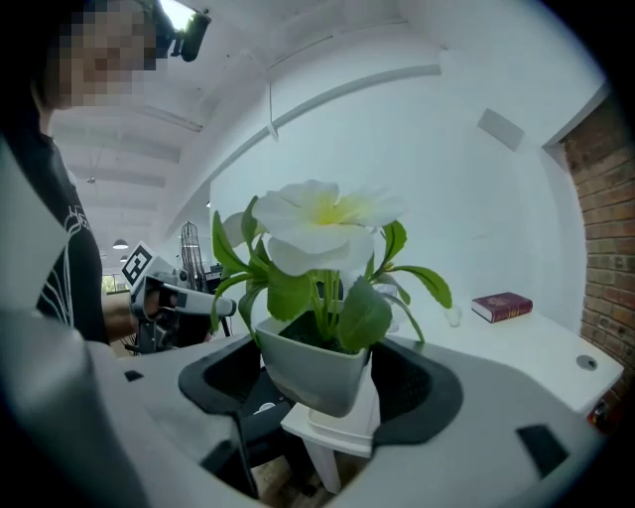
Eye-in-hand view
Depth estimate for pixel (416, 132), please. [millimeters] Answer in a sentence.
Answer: Seen from the camera, pixel (416, 132) lies at a depth of 547mm.
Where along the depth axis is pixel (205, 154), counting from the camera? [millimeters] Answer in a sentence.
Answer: The distance from the camera to pixel (205, 154) is 1370mm.
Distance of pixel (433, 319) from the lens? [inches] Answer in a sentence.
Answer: Along the camera's viewing axis, pixel (433, 319) is 19.3in out.
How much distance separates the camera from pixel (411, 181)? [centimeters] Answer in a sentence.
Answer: The depth of pixel (411, 181) is 58.7cm.
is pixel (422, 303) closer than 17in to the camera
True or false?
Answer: false
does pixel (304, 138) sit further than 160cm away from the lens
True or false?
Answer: false
